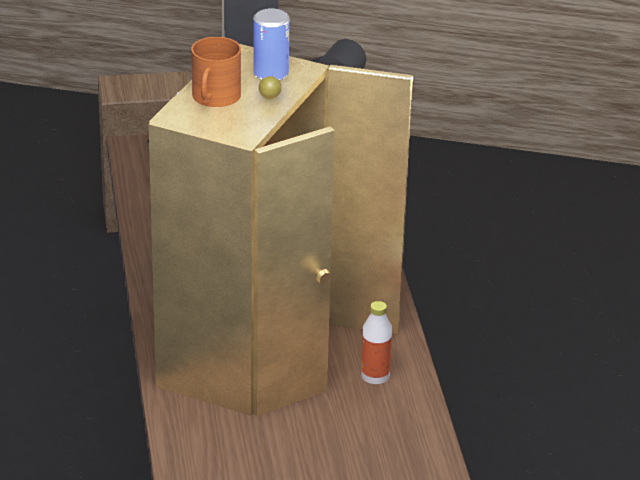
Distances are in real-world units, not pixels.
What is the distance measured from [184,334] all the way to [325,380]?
0.296m

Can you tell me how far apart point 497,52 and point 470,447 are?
59.53 inches

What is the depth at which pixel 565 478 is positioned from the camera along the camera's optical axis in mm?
5462

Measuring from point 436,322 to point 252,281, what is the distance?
2.081m

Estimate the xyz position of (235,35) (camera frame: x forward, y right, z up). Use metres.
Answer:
(5.888, -0.230, 0.557)

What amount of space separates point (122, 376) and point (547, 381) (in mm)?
1137

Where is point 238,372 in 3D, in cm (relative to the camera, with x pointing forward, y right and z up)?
(409.7, -15.5, -25.1)

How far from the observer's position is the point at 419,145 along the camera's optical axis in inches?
266.09

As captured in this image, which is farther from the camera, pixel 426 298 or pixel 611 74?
pixel 611 74

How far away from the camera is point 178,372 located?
13.662ft

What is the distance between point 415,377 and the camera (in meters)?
4.253

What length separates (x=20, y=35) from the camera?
6.915 meters

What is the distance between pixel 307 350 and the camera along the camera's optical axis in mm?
4121

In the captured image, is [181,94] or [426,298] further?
[426,298]

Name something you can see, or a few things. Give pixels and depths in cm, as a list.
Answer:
- ball (270,87): 392.4 cm
- can (271,44): 395.6 cm

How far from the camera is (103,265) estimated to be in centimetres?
618.8

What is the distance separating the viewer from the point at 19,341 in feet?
19.307
